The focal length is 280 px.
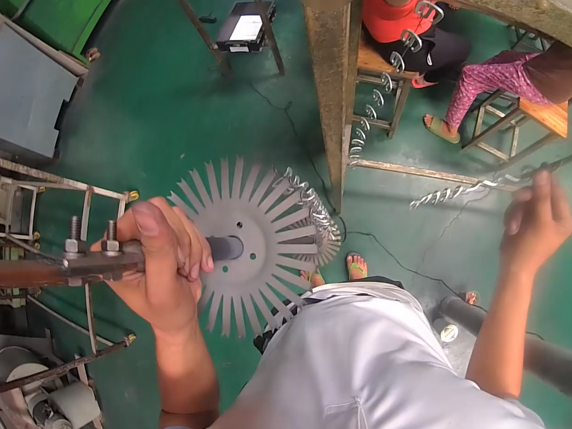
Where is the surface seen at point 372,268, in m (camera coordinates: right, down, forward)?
(0.457, 0.293, 1.448)

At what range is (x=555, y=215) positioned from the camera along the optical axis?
20.1 cm

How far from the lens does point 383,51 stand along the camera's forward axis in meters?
0.911

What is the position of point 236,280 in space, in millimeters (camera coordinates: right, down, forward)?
(-59, 77, 325)

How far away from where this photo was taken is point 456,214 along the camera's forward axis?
1.391m

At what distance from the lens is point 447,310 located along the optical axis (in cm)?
127.8

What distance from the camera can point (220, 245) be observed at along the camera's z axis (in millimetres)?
336

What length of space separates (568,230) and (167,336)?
426 mm

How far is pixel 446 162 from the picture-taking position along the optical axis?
1.571m

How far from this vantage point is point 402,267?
4.631 feet

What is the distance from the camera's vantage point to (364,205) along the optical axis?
1.497 meters

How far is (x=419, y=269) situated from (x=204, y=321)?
1.365 metres

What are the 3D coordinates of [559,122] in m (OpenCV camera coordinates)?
(1.200, -0.418, 0.766)

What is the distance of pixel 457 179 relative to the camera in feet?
3.688
